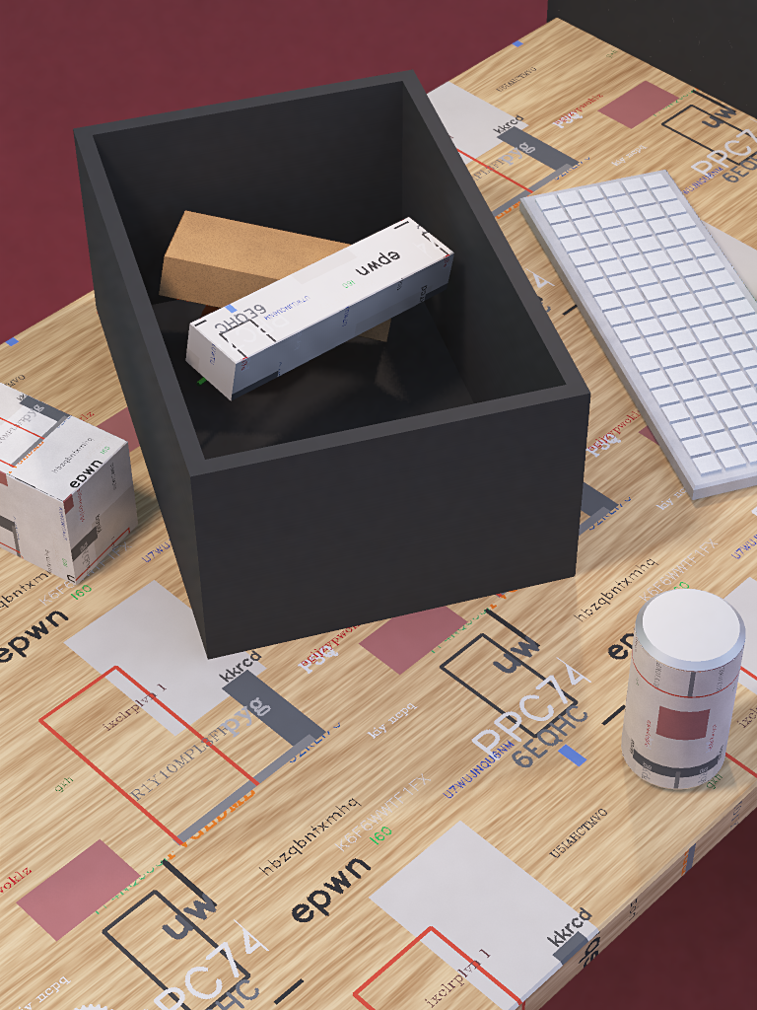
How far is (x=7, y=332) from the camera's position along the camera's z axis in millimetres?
2768

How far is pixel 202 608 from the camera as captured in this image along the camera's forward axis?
1.382m

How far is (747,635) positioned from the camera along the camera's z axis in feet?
4.687

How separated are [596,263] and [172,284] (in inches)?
14.12

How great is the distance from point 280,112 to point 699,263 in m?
0.357

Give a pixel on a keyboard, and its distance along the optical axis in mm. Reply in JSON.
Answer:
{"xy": [662, 318], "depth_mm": 1635}

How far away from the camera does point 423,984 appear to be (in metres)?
1.240

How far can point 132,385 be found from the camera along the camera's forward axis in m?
1.522

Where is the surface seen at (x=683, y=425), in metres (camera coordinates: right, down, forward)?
(0.222, -0.058, 1.550)

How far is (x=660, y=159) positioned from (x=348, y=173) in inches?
12.41

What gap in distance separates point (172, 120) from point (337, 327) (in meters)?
0.222

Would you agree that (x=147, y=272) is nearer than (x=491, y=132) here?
Yes

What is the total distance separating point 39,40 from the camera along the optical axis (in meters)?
3.252

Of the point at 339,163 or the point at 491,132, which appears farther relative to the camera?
the point at 491,132

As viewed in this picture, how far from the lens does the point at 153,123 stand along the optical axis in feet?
5.110

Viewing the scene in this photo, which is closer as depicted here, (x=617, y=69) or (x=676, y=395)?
(x=676, y=395)

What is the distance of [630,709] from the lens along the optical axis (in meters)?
1.315

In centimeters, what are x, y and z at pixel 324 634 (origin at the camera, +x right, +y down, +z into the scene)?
(-3.6, 8.7, 143.2)
